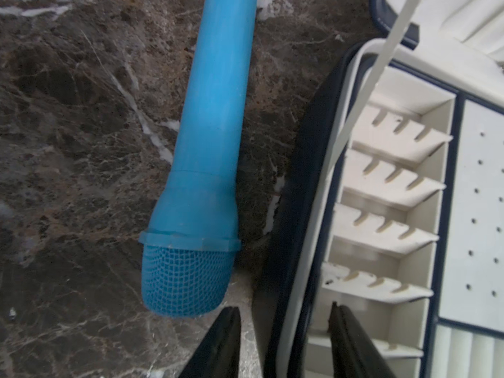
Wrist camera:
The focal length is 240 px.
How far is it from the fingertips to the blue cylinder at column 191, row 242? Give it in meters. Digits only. 0.051
